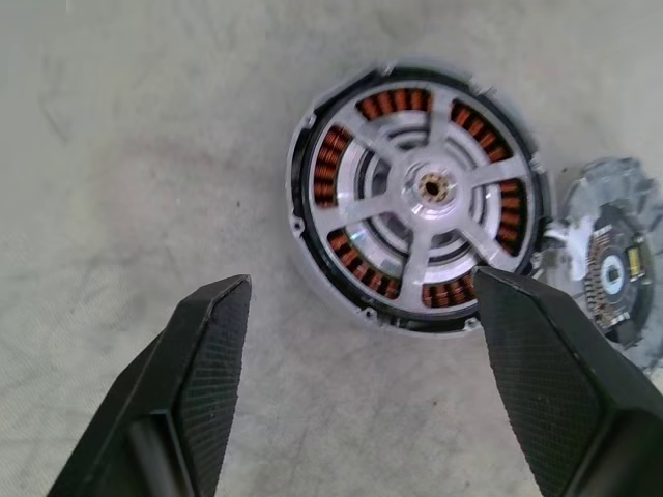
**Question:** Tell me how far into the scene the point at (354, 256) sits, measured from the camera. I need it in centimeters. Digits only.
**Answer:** 14

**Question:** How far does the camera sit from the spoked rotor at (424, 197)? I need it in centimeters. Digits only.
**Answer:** 14

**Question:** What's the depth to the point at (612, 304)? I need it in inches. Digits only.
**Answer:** 6

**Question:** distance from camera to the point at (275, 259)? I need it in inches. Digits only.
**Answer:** 5

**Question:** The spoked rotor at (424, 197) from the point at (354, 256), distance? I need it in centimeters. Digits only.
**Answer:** 3

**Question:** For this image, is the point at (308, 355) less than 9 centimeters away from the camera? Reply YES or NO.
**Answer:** NO

